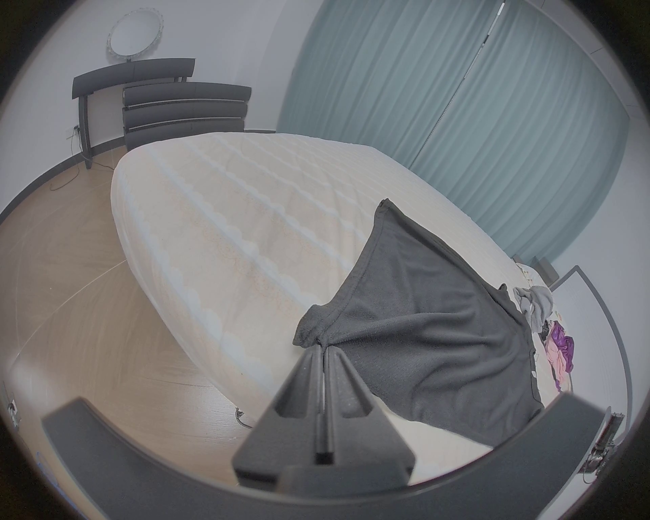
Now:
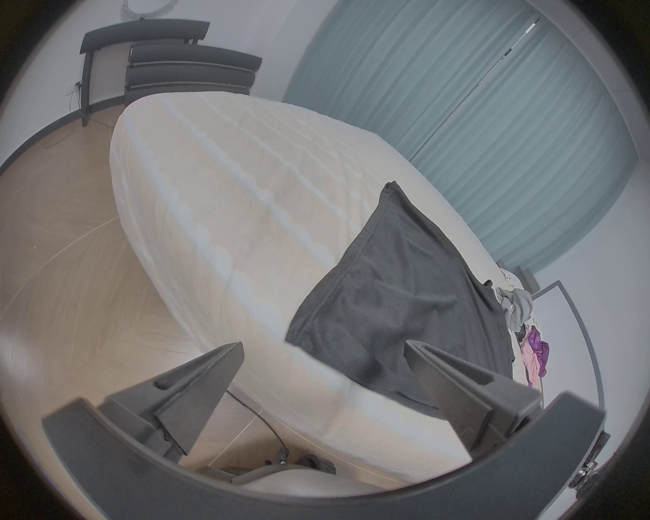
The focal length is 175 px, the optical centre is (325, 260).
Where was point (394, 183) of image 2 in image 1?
[387, 200]
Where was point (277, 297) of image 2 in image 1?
[266, 354]
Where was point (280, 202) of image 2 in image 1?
[266, 252]
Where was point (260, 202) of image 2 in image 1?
[246, 257]
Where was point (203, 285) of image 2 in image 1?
[201, 344]
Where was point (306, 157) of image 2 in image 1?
[294, 193]
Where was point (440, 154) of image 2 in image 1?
[438, 156]
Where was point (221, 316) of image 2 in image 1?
[220, 371]
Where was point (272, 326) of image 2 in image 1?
[263, 382]
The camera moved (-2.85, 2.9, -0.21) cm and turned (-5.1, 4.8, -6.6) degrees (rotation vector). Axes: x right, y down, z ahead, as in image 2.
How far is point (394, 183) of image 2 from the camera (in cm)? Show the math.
Same point in image 1: (387, 200)
Lens distortion: too large to triangulate
Depth ≈ 34.6 cm
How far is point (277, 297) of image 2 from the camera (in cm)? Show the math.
Same point in image 1: (266, 354)
Lens distortion: too large to triangulate
Depth ≈ 12.8 cm
